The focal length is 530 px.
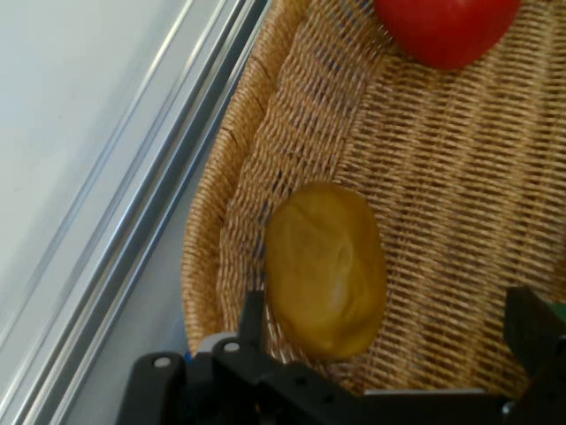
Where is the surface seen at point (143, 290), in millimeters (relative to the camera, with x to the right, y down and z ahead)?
(-107, 61, 412)

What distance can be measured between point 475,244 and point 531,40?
12.9 cm

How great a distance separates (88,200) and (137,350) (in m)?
0.118

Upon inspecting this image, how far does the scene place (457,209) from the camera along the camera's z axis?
0.294 metres

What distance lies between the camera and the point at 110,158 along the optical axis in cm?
41.6

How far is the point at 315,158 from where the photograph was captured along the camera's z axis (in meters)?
0.320

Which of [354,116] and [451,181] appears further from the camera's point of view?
[354,116]

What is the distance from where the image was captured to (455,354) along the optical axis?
0.269 metres

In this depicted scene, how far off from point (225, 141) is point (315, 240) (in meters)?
0.071

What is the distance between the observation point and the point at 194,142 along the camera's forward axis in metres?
0.440

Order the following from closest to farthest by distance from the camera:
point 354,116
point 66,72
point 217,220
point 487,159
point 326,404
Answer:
point 326,404
point 217,220
point 487,159
point 354,116
point 66,72

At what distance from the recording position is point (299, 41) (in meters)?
0.309

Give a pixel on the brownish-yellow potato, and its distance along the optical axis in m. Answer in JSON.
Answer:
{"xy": [327, 266], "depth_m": 0.246}

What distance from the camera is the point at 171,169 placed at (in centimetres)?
42.5

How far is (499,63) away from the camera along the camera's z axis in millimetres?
317

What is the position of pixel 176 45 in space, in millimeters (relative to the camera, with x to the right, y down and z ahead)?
(-88, -136, 440)

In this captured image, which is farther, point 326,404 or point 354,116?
point 354,116

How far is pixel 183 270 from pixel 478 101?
0.194 meters
